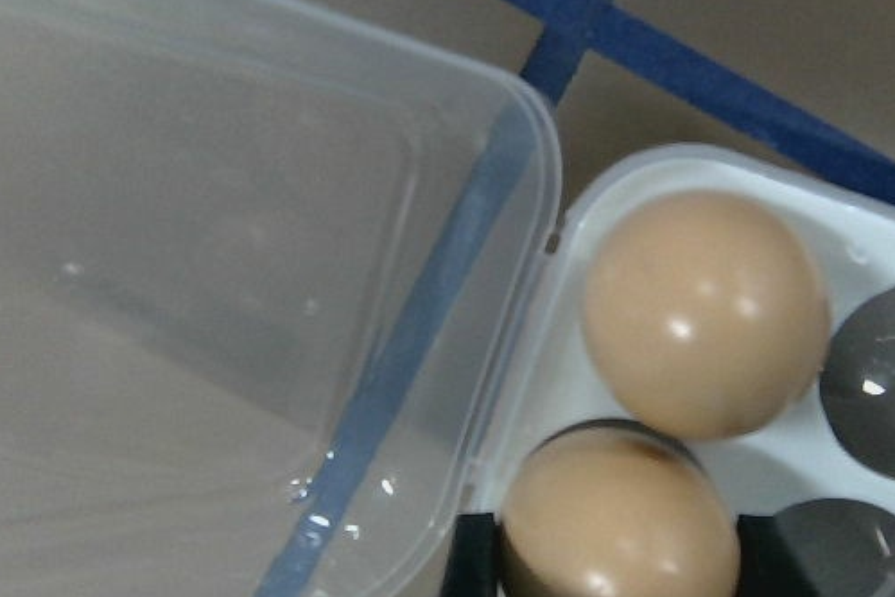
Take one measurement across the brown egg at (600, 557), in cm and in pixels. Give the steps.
True size ~ 4.0 cm
Edges: (503, 557), (738, 557)
Apparent size = 738 - 503 = 235 px
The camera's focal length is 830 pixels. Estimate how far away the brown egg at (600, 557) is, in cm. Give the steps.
Depth = focal length * true size / apparent size = 830 * 4.0 / 235 = 14.1 cm
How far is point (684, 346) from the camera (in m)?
0.129
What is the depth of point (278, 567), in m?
0.206
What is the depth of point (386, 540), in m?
0.204
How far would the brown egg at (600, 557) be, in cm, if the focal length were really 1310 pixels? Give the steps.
Depth = focal length * true size / apparent size = 1310 * 4.0 / 235 = 22.3 cm
